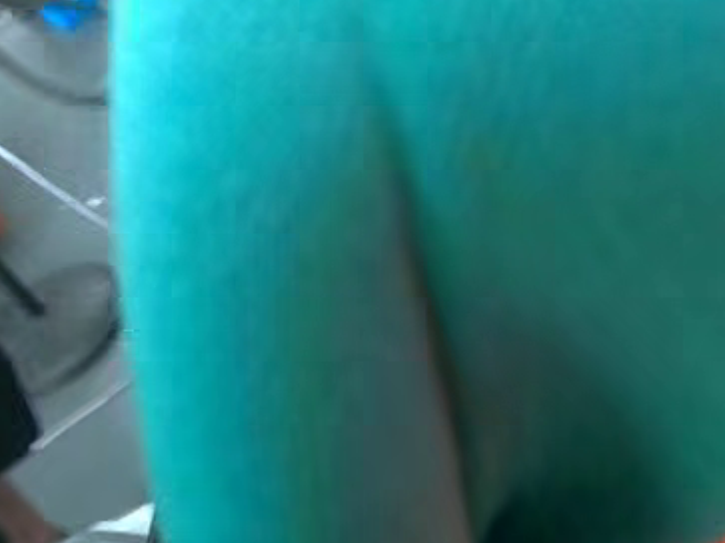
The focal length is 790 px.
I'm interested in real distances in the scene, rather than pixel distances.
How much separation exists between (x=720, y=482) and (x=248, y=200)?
0.044m

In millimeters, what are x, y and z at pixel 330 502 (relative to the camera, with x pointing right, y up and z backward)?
(-2, -16, -55)

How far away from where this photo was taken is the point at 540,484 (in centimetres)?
6.5

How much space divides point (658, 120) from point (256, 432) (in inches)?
1.47

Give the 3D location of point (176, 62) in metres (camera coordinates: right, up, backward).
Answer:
(-0.013, 0.015, -0.056)

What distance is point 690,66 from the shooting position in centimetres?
6.0

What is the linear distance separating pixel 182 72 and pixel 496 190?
2.5cm

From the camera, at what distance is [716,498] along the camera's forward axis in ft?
0.218

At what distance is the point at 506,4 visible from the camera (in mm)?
57

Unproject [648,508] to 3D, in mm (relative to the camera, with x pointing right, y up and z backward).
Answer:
(23, -19, -66)

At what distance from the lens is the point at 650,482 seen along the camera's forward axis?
0.215 feet

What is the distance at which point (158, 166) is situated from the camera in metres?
0.056

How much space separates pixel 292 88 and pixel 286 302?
15 millimetres

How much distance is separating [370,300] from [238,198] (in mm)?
12

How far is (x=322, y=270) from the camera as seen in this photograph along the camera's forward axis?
0.182 feet

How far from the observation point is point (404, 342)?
58 mm

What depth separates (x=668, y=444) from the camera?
65 mm

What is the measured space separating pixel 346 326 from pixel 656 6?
0.107 feet
